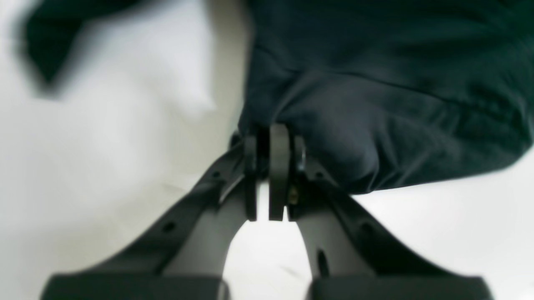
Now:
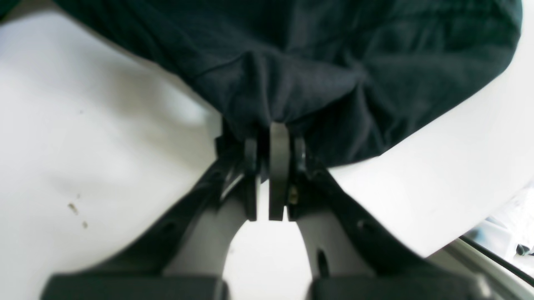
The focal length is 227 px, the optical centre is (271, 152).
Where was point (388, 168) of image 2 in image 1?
[477, 255]
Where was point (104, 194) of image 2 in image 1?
hidden
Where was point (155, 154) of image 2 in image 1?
hidden
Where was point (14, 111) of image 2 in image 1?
[176, 100]
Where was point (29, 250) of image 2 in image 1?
[132, 217]
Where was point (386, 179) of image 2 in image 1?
[473, 265]
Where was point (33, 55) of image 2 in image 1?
[212, 64]
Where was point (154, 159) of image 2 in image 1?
hidden
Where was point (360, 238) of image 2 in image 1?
on the gripper
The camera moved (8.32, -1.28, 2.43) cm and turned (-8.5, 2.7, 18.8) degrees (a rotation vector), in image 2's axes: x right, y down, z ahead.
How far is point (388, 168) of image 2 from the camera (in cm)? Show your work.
In image 1: (477, 255)
Lens distortion: small
Corrected for the turn = (477, 255) rotated by (8.5, -2.7, -18.8) degrees = (467, 150)
Parallax in x = 467 - 388 = 79 px
Pixels from centre = 467 - 271 = 196 px
Depth = (focal length × move right - pixels from centre × move ahead) / parallax = (227 × 8.32 - 196 × 2.43) / 79 = (1888.64 - 476.28) / 79 = 1412.36 / 79 = 17.9 cm
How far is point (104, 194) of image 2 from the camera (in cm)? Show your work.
In image 1: hidden, so can't triangulate
Estimated depth ≈ 17.0 cm
